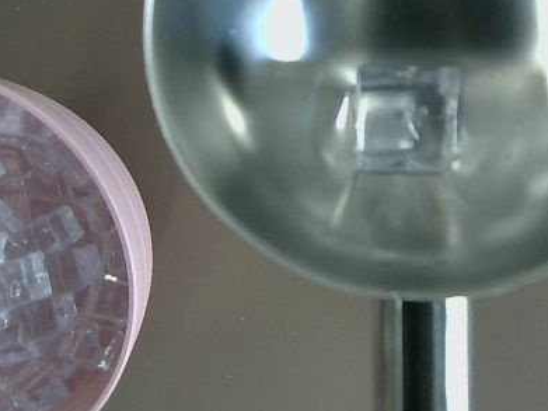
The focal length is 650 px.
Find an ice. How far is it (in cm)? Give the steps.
Location: (407, 105)
Opposite edges: (407, 68), (407, 171)
Span in the image = 171 − 68 = 103 px
True span ≈ 2.1 cm
Depth = focal length × true span ÷ span in the image = 650 × 2.1 ÷ 103 = 13.3 cm
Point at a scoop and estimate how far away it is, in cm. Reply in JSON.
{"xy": [429, 28], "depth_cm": 13.4}
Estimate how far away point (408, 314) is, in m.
0.10
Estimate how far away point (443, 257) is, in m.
0.12
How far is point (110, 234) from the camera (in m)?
0.35
